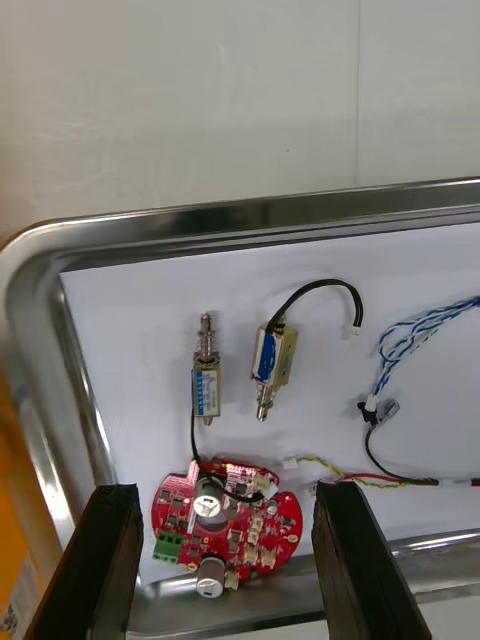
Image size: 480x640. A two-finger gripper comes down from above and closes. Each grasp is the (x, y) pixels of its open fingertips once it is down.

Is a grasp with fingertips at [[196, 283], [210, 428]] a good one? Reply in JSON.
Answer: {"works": true}

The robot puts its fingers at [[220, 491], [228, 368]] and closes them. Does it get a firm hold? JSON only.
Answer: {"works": false, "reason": "finger_hits_object"}

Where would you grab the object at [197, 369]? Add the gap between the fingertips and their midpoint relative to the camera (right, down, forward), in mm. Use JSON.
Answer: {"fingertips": [[171, 361], [240, 359]], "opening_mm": 35, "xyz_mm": [-12, 26, 201]}

